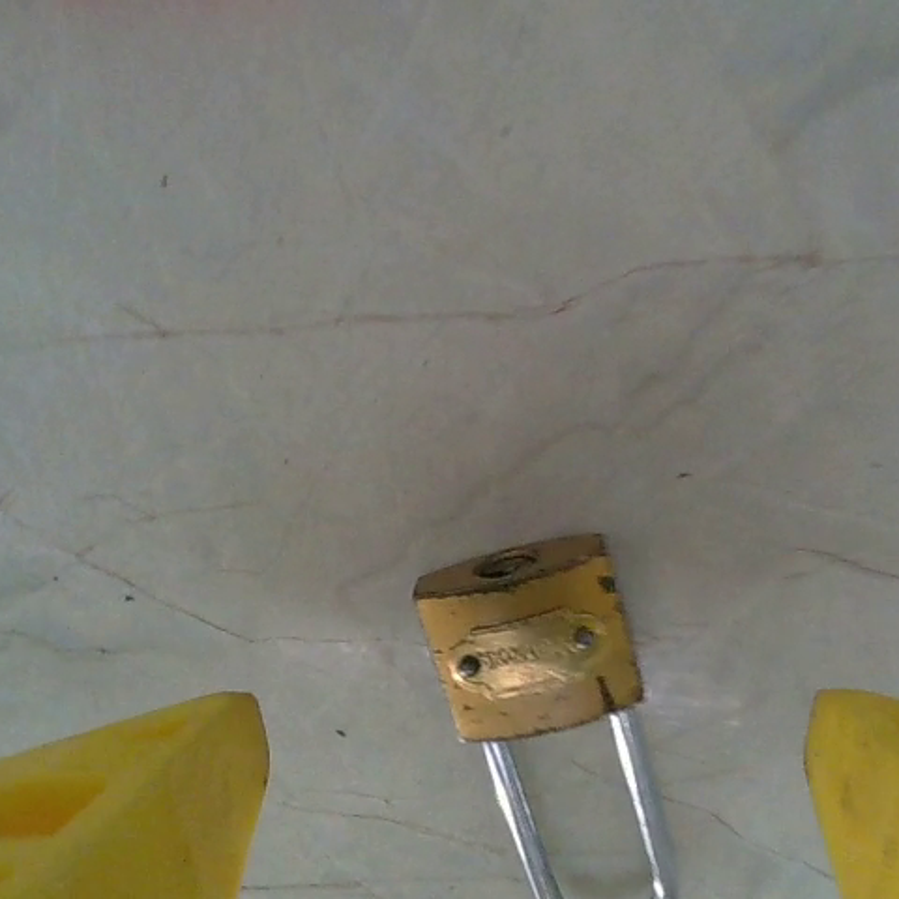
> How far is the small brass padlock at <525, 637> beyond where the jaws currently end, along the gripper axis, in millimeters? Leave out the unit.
17
